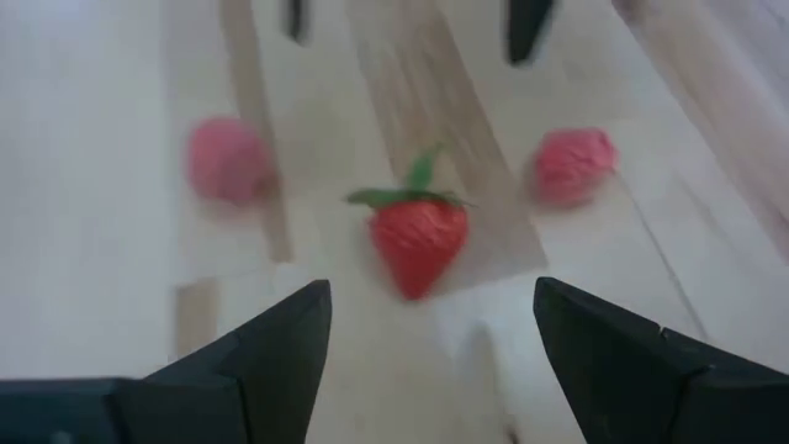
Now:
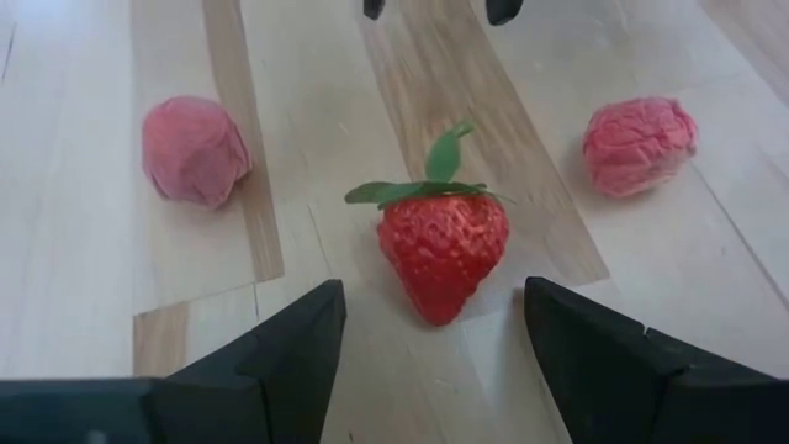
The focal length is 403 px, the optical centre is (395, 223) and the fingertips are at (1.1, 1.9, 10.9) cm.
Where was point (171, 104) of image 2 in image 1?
[209, 125]
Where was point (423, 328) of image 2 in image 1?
[401, 301]
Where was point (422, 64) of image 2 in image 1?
[409, 88]
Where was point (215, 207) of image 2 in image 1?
[240, 204]
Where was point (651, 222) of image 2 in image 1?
[584, 224]
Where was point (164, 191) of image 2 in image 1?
[201, 190]
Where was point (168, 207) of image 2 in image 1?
[202, 202]
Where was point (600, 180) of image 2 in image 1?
[545, 189]
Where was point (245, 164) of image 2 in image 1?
[266, 171]
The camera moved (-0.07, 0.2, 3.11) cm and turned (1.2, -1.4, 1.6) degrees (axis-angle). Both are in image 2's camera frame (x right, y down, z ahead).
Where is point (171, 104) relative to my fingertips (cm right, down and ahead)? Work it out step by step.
Match in image 1: (209, 125)
Lens distortion: small
With the camera's turn undone = (209, 125) rotated by (-1.2, 1.4, -1.6) degrees = (219, 140)
Parallax in x = 219 - 171 = 48 px
Pixels from centre = 219 - 395 = -176 px
Depth = (focal length * move right - pixels from centre * move ahead) / parallax = (403 * (-0.07) - (-176) * 3.11) / 48 = (-28.21 - (-547.36)) / 48 = 519.15 / 48 = 10.8 cm
Right of the camera = (x - centre x) * depth / focal length = (171 - 395) * 10.8 / 403 = -6.0 cm
Down from the camera = (y - centre y) * depth / focal length = (104 - 223) * 10.8 / 403 = -3.2 cm
From the fingertips = (right, down, depth) - fingertips = (-6.0, -3.2, 10.8) - (1.1, 1.9, 10.9) = (-7.1, -5.1, -0.1) cm
Between the fingers? no
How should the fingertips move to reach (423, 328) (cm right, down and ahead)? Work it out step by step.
Match in image 1: (401, 301)
Lens distortion: small
With the camera's turn undone = (401, 301) rotated by (-1.2, 1.4, -1.6) degrees = (413, 310)
Parallax in y = 310 - 328 = -18 px
Pixels from centre = 310 - 223 = 87 px
Depth = (focal length * move down - pixels from centre * move ahead) / parallax = (403 * 0.2 - 87 * 3.11) / (-18) = (80.6 - 270.57) / (-18) = -189.97 / (-18) = 10.6 cm
Right of the camera = (x - centre x) * depth / focal length = (423 - 395) * 10.6 / 403 = 0.7 cm
Down from the camera = (y - centre y) * depth / focal length = (328 - 223) * 10.6 / 403 = 2.8 cm
From the fingertips = (right, down, depth) - fingertips = (0.7, 2.8, 10.6) - (1.1, 1.9, 10.9) = (-0.4, 0.9, -0.3) cm
Between the fingers? yes
